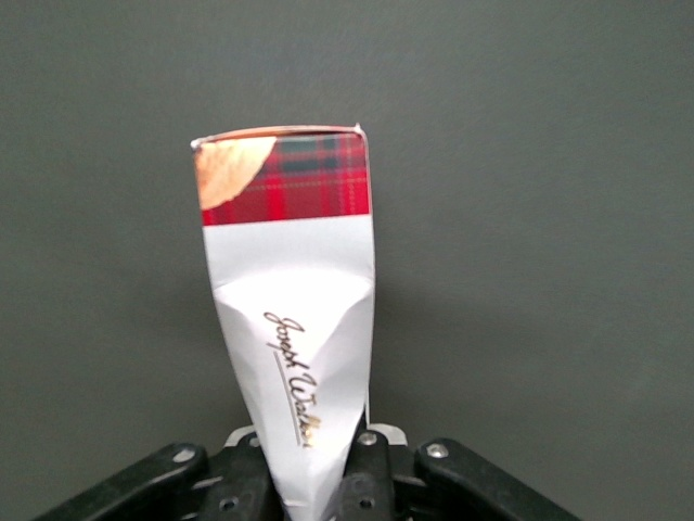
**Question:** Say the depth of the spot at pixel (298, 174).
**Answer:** 9.9 cm

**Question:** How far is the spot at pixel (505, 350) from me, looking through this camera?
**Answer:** 19.8 cm

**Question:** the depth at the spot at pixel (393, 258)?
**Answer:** 19.3 cm

